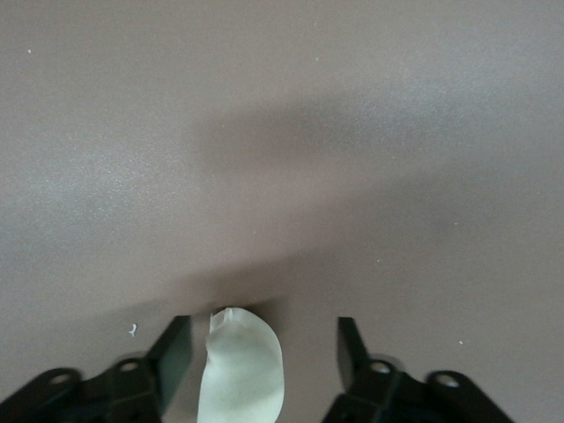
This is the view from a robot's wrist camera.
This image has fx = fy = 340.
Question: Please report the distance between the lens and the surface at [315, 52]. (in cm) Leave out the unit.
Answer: 17.4

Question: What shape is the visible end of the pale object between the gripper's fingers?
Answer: Rounded, like a blunt tip

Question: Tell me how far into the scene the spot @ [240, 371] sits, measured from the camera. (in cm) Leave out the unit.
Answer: 15.4

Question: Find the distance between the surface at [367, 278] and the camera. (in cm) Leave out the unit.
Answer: 19.7

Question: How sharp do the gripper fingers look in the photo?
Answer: Somewhat blurry and out of focus

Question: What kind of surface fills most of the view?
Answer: It is a plain, smooth greyish-brown surface with a slight sheen and a few tiny specks.

